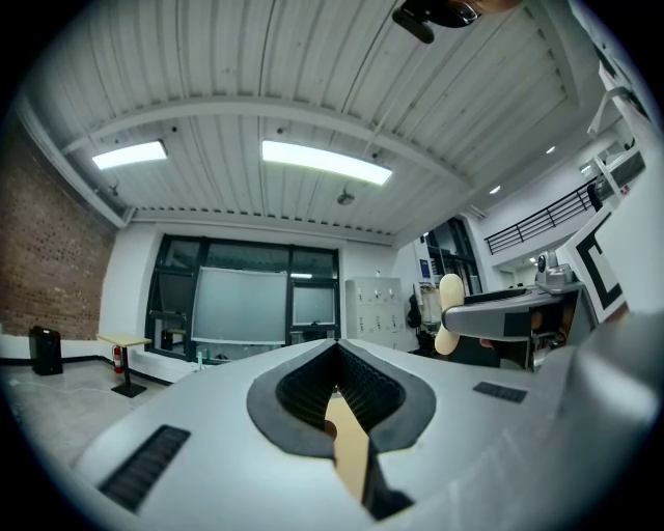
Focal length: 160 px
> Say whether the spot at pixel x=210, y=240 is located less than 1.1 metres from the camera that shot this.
no
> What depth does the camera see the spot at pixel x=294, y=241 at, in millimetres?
2795 millimetres
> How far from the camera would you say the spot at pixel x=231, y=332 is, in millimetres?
2132 millimetres
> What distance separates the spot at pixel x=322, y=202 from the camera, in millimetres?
2245 millimetres
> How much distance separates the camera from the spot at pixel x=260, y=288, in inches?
98.2 inches
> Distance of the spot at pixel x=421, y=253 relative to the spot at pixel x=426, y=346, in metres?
2.129 metres
